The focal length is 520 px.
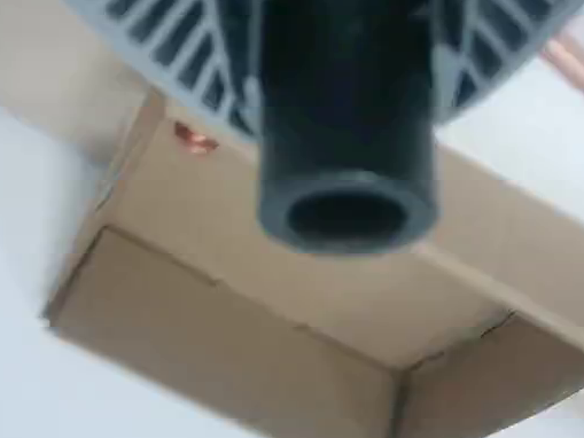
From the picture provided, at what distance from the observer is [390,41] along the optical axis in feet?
0.37

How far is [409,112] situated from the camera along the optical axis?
0.11 metres

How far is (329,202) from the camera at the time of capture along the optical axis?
124 millimetres

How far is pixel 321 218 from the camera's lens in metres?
0.12

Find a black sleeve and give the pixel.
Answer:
(345, 137)
